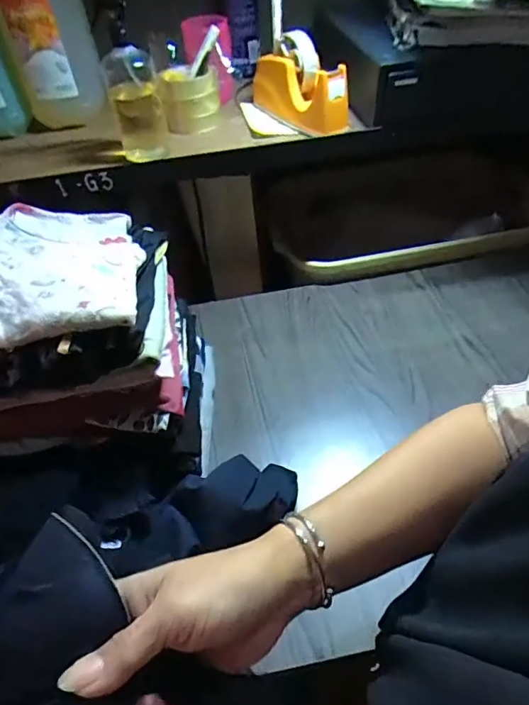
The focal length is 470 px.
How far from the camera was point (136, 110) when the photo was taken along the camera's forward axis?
698 millimetres

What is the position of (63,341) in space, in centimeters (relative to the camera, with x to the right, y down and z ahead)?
(-18.1, -1.0, 42.1)

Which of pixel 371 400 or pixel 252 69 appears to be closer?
pixel 371 400

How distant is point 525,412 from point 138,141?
662 millimetres

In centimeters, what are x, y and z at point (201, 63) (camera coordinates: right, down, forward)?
(-9.8, -45.3, 73.2)

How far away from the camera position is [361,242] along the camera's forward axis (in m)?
1.306

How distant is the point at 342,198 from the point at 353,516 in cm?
97.7

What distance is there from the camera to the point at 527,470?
0.773ft

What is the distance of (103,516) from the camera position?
0.516 m

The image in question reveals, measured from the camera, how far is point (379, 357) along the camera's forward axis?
78.0 centimetres

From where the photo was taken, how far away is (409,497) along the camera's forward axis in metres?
0.303

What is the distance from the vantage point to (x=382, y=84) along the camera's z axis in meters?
0.660

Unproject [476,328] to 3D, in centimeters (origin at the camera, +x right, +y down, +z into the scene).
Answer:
(36.5, -4.2, 80.5)

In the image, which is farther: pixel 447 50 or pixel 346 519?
pixel 447 50

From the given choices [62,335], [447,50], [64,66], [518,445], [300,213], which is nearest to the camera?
[518,445]

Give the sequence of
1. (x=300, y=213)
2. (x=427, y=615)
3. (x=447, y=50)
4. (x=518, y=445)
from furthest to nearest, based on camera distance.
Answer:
(x=300, y=213)
(x=447, y=50)
(x=518, y=445)
(x=427, y=615)

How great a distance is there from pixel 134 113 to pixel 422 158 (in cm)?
61.9

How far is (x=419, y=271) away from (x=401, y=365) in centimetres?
24.5

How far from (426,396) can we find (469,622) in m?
0.528

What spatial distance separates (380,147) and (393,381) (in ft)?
1.280

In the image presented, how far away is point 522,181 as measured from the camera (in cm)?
103.6

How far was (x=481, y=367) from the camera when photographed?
760 millimetres

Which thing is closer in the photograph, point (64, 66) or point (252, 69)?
point (64, 66)
